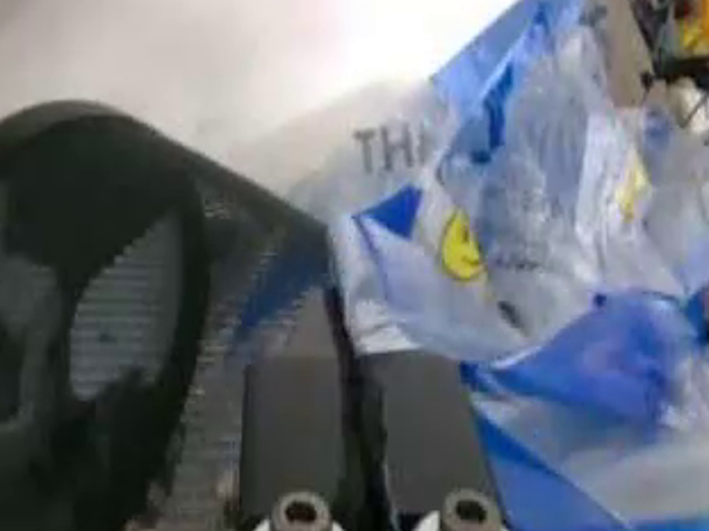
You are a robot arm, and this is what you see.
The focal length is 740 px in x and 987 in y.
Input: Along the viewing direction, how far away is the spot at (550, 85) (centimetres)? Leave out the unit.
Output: 101.3
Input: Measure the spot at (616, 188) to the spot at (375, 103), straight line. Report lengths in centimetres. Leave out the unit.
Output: 50.9
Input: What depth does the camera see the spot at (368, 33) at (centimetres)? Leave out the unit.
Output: 56.9
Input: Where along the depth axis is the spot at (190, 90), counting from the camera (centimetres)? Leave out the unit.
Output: 52.3
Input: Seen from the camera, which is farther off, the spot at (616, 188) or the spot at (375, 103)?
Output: spot at (616, 188)
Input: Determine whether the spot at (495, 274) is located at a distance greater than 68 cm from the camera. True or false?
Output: True.
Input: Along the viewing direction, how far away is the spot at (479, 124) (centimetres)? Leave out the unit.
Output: 99.3
